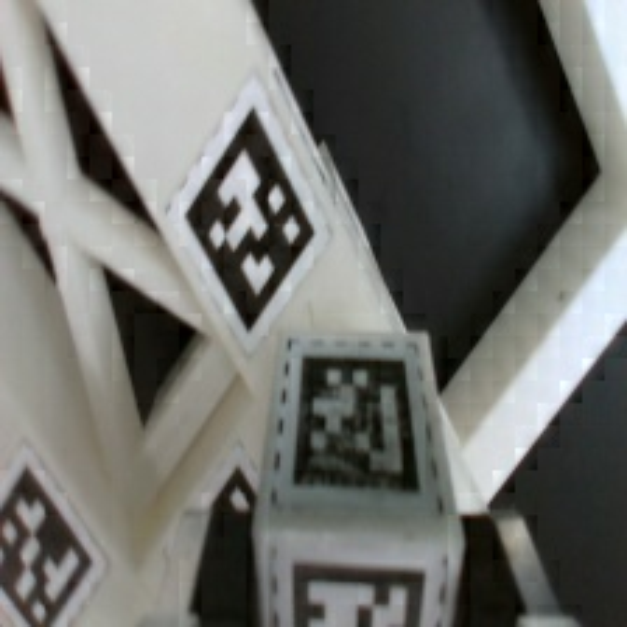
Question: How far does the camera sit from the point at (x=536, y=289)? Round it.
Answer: 20 cm

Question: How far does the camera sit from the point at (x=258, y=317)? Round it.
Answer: 11 cm

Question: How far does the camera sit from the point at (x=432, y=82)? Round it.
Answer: 19 cm

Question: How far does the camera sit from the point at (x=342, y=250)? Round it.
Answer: 11 cm

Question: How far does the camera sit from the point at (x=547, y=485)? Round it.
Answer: 24 cm

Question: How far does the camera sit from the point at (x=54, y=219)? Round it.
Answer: 11 cm

